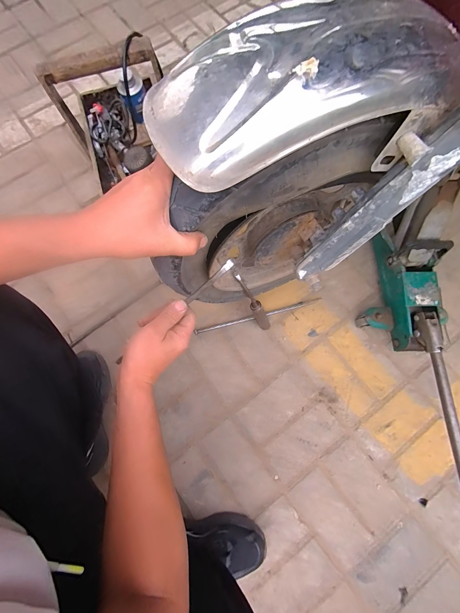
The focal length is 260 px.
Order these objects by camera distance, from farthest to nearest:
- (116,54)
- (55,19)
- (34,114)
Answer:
(55,19) > (34,114) > (116,54)

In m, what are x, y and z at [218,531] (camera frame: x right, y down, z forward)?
(-0.022, 0.441, 0.516)

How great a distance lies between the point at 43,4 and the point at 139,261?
1.10 metres

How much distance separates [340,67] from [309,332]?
1.824ft

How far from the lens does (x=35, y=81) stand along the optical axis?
0.85 meters

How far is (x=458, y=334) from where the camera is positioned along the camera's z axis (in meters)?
0.66

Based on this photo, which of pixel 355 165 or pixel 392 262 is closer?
pixel 355 165

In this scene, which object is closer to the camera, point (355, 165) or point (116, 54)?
point (355, 165)

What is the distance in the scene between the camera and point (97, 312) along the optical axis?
0.68m

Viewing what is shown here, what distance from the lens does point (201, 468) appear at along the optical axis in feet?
1.94

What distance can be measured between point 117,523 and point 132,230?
297mm

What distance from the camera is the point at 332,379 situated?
0.64 meters

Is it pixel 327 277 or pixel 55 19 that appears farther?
pixel 55 19

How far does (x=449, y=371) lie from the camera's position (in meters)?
0.64

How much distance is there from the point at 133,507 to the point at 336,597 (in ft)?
1.81

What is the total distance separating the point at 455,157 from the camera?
21.2 centimetres

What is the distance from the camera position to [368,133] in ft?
0.77

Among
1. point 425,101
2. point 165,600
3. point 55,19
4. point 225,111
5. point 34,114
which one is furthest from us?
point 55,19

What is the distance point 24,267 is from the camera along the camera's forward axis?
0.772 feet

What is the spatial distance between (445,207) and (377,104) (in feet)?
1.46

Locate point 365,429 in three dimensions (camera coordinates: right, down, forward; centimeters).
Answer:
(31.1, 28.3, 60.5)

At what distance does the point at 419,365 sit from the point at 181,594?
652 millimetres

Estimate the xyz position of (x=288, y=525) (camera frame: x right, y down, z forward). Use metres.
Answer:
(0.124, 0.466, 0.561)
